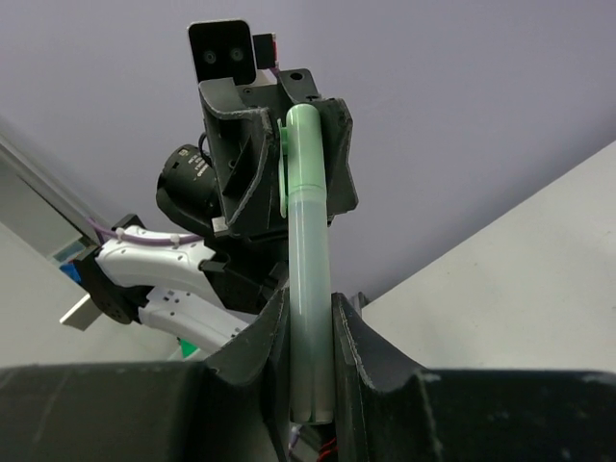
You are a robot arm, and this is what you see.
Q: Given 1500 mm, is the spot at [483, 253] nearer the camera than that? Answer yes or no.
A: yes
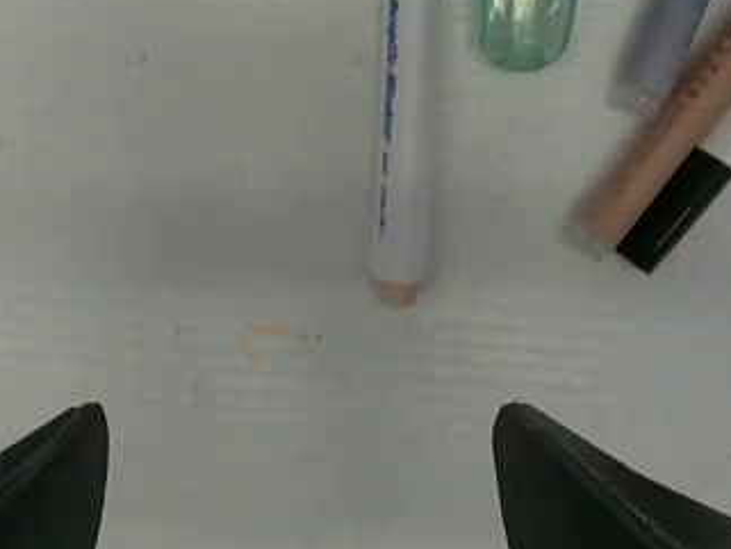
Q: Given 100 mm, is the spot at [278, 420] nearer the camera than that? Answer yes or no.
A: no
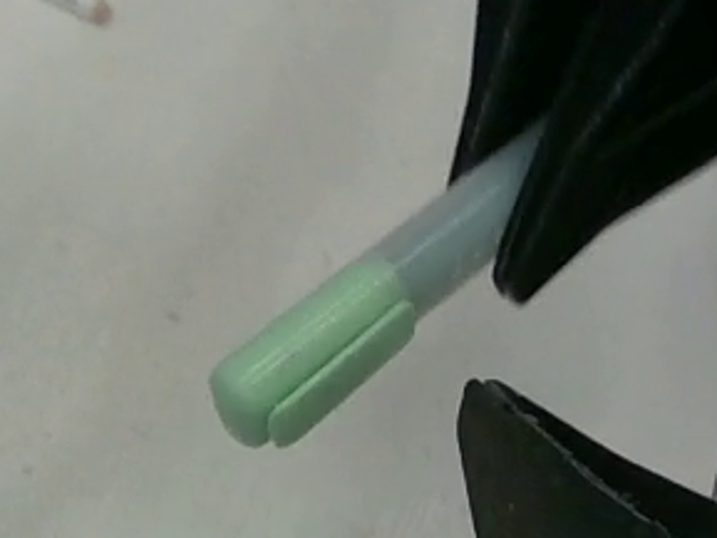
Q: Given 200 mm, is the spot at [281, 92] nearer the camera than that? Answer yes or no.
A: no
